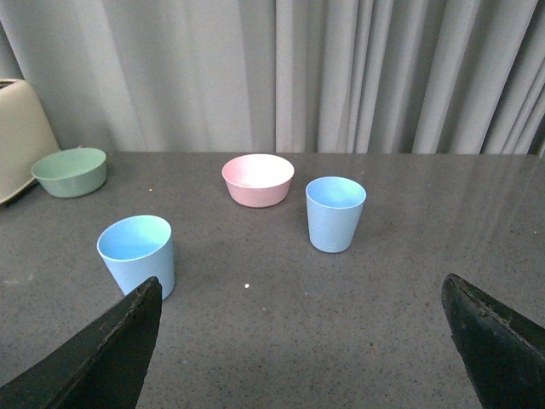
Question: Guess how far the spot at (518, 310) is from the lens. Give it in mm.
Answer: approximately 383 millimeters

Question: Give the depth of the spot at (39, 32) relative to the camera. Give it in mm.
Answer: approximately 617 millimeters

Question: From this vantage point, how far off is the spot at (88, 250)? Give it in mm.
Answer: approximately 468 millimeters

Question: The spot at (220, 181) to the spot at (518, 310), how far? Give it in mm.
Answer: approximately 482 millimeters

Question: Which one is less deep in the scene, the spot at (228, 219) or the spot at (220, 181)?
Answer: the spot at (228, 219)

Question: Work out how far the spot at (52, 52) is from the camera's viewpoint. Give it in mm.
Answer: approximately 640 millimeters

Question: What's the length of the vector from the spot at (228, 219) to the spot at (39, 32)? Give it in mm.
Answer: approximately 502 millimeters

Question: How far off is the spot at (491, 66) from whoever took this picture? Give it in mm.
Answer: approximately 626 millimeters

